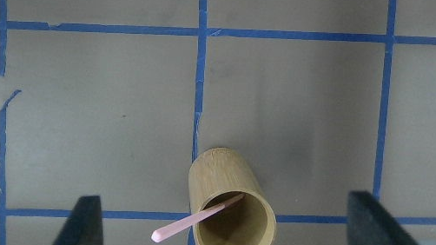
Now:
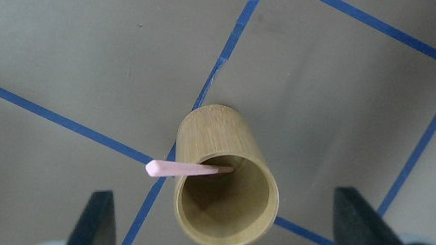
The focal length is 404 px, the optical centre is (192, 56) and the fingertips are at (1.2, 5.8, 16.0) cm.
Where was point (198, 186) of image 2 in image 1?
[219, 220]
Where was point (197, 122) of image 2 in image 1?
[196, 173]
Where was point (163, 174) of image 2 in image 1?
[166, 236]
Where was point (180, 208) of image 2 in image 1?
out of view
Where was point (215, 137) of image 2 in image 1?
[209, 182]
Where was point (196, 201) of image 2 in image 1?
[220, 234]
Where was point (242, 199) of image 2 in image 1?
[253, 218]
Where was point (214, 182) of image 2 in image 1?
[230, 211]
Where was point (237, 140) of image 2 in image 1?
[226, 178]
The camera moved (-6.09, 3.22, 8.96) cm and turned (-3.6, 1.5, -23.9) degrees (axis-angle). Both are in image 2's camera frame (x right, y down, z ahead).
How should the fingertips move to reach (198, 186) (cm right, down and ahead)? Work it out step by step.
Same point in image 1: (219, 220)
Lens distortion: small
With the camera's turn undone = (219, 220) rotated by (3.6, -1.5, 23.9) degrees = (146, 187)
Disparity in x = 146 - 198 = -52 px
Pixels from centre = 146 - 192 = -46 px
Depth = (focal length * move right - pixels from centre * move ahead) / disparity = (404 * (-6.09) - (-46) * 8.96) / (-52) = (-2460.36 - (-412.16)) / (-52) = -2048.2 / (-52) = 39.4 cm
Right of the camera = (x - centre x) * depth / focal length = (198 - 192) * 39.4 / 404 = 0.6 cm
Down from the camera = (y - centre y) * depth / focal length = (186 - 56) * 39.4 / 404 = 12.7 cm
From the fingertips = (right, down, depth) - fingertips = (0.6, 12.7, 39.4) - (1.2, 5.8, 16.0) = (-0.6, 6.9, 23.4) cm
If I closed now, would that point be between the fingertips? no
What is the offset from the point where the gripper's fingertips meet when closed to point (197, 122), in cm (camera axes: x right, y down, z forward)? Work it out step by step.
Same point in image 1: (196, 173)
Lens distortion: small
With the camera's turn undone = (196, 173) rotated by (3.6, -1.5, 23.9) degrees = (144, 136)
Disparity in x = 144 - 197 = -53 px
Pixels from centre = 144 - 192 = -48 px
Depth = (focal length * move right - pixels from centre * move ahead) / disparity = (404 * (-6.09) - (-48) * 8.96) / (-53) = (-2460.36 - (-430.08)) / (-53) = -2030.28 / (-53) = 38.3 cm
Right of the camera = (x - centre x) * depth / focal length = (197 - 192) * 38.3 / 404 = 0.5 cm
Down from the camera = (y - centre y) * depth / focal length = (122 - 56) * 38.3 / 404 = 6.3 cm
From the fingertips = (right, down, depth) - fingertips = (0.5, 6.3, 38.3) - (1.2, 5.8, 16.0) = (-0.7, 0.5, 22.3) cm
If I closed now, would that point be between the fingertips? no
